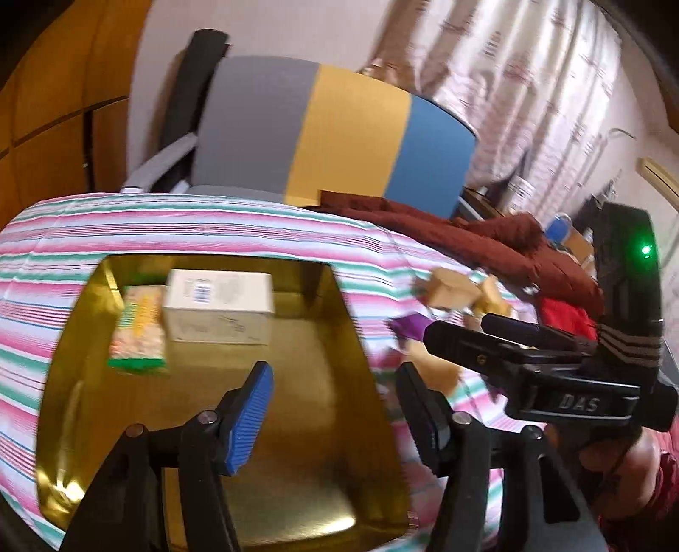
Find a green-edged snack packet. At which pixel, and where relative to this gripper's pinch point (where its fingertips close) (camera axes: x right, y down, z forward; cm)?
(138, 336), offset (-17.7, 0.0, 5.6)

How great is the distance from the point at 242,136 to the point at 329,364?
0.87m

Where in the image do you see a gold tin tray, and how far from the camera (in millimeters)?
(297,446), 194 millimeters

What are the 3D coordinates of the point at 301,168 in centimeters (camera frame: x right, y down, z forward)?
(-11.6, -46.8, 86.7)

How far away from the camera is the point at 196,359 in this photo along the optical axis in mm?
219

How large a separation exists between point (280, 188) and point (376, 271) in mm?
670

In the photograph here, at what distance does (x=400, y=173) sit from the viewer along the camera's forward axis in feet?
3.06

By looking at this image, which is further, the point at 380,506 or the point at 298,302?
the point at 298,302

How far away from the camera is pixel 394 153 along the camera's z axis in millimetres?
882

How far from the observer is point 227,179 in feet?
2.75

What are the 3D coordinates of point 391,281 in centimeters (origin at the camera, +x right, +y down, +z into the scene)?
(9.1, -2.5, 40.2)

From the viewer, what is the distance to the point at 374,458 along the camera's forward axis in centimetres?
18.8

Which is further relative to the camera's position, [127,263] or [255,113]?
[255,113]

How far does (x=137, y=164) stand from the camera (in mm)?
931

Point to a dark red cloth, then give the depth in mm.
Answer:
(488, 242), 496 mm

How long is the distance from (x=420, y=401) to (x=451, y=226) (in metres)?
0.52

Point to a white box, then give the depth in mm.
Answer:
(220, 306), 207 mm

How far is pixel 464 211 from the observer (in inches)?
41.04

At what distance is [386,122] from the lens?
0.81 meters

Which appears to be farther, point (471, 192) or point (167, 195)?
point (471, 192)

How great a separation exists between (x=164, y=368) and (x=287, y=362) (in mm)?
122
